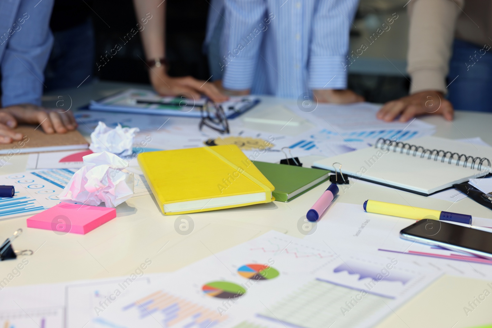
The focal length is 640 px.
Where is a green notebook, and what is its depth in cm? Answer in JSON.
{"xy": [291, 178], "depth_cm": 91.5}
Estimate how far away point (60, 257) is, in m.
0.722
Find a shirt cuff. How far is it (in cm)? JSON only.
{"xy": [327, 73], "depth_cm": 152.0}
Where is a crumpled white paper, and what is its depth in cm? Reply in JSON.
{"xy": [100, 182], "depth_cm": 82.5}
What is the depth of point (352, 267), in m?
0.712
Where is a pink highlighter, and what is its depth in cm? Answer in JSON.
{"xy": [322, 203], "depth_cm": 82.8}
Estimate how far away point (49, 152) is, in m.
1.056
